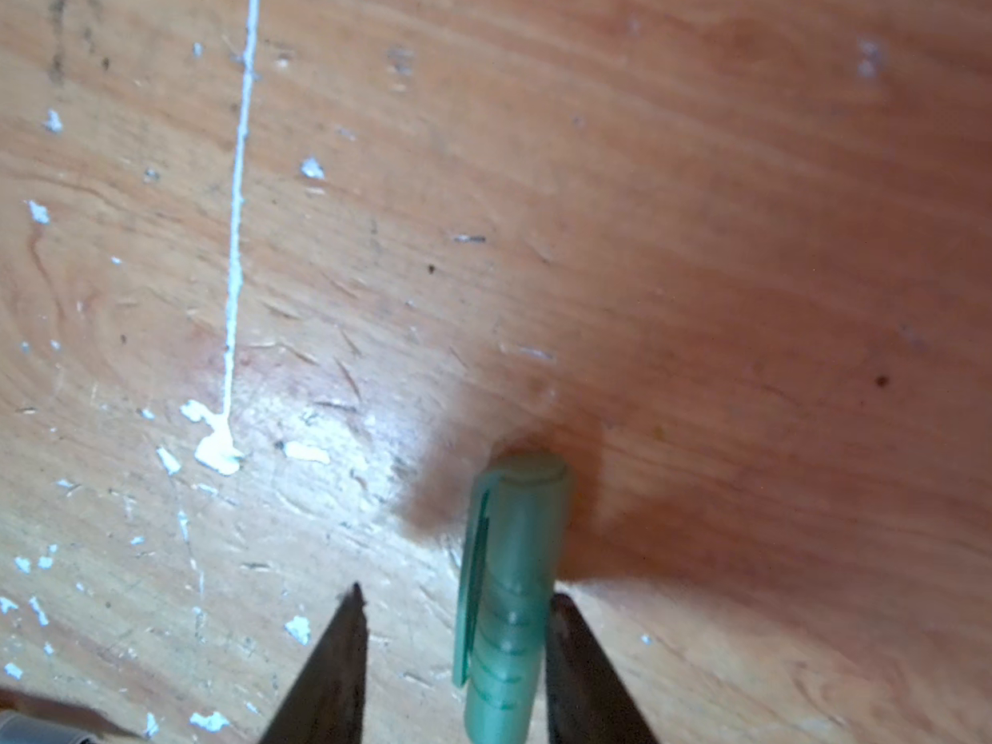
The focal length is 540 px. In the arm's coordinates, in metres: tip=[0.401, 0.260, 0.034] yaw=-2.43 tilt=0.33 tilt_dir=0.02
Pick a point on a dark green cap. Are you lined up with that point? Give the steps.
Dark green cap: pixel (512, 600)
Spot straight below the gripper: (459, 596)
Error right in the picture ~ 0.011 m
Error up in the picture ~ 0.005 m
Picture right, in the arm's axes = (cos(yaw), sin(yaw)) = (cos(-2.43), sin(-2.43)) = (-0.757, -0.653)
Picture up, in the arm's axes = (-sin(yaw), cos(yaw)) = (0.653, -0.757)
Move = error right * picture right + error up * picture up = 0.011 * (-0.757, -0.653) + 0.005 * (0.653, -0.757) = (-0.005, -0.011) m
Goal = tip + move = (0.401, 0.260) + (-0.005, -0.011) = (0.396, 0.249) m
Distance to move = sqrt((-0.005)**2 + (-0.011)**2) = 0.012 m
Lined up (within 0.02 m)? 0.012 < 0.02, so yes
